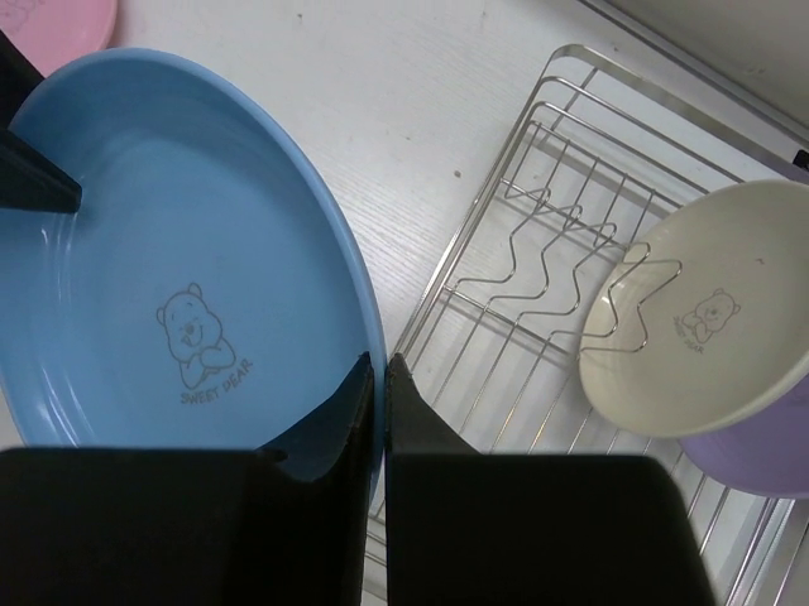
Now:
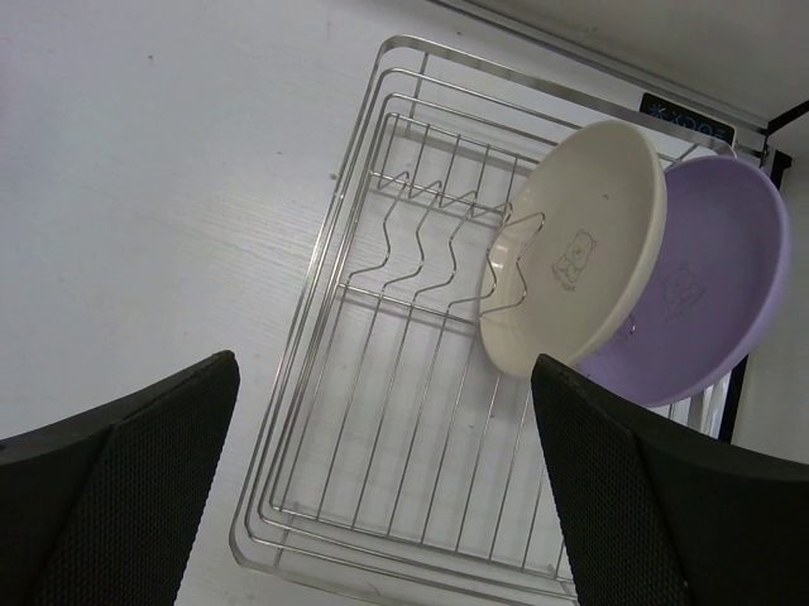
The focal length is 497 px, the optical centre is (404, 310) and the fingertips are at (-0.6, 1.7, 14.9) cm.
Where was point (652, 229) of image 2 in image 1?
out of view
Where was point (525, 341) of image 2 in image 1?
[628, 390]
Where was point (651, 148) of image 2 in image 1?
out of view
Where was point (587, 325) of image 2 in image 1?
[719, 396]
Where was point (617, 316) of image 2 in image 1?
[764, 402]
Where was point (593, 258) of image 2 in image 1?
[733, 323]
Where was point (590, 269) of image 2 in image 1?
[727, 335]
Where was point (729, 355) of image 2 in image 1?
out of view
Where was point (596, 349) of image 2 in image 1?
[728, 426]
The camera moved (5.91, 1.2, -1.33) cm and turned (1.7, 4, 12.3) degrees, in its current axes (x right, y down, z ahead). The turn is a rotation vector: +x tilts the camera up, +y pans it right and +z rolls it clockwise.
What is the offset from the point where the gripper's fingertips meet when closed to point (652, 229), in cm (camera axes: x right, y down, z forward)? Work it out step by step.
Same point in image 1: out of view, so can't triangulate
Depth ≈ 27.9 cm
Right of the camera ≈ 14.1 cm
Down from the camera ≈ -4.6 cm
Offset = (right, down, depth) - fingertips = (14.1, -4.6, 27.9) - (-0.6, 1.7, 14.9) = (14.7, -6.3, 13.0) cm
Between the fingers? no
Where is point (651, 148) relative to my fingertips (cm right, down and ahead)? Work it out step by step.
Same point in image 1: out of view, so can't triangulate
Depth ≈ 30.3 cm
Right of the camera ≈ 15.2 cm
Down from the camera ≈ -10.0 cm
Offset = (right, down, depth) - fingertips = (15.2, -10.0, 30.3) - (-0.6, 1.7, 14.9) = (15.8, -11.7, 15.4) cm
Between the fingers? no
